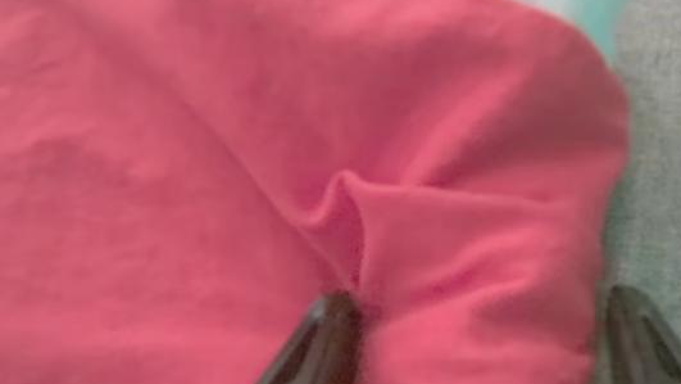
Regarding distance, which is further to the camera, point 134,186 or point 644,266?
point 134,186

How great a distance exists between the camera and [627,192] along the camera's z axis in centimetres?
10.3

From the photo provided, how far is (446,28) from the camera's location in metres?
0.09

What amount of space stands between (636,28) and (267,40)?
0.08 m

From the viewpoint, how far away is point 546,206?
0.09 metres

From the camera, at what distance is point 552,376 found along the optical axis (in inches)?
2.99

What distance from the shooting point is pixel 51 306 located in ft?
0.37

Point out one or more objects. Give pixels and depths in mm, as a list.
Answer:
- garment (164, 183): 120 mm

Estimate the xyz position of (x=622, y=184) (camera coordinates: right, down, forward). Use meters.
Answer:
(0.049, -0.002, 0.104)

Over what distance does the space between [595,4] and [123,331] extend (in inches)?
3.57

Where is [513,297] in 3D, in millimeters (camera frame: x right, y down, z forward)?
(22, 14, 80)

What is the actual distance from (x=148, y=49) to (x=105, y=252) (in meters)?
0.04

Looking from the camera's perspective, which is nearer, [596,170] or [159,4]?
[596,170]

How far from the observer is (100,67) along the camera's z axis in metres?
0.13

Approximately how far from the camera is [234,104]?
110 millimetres

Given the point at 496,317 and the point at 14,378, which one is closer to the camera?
the point at 496,317

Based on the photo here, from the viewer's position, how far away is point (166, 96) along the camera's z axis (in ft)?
0.40
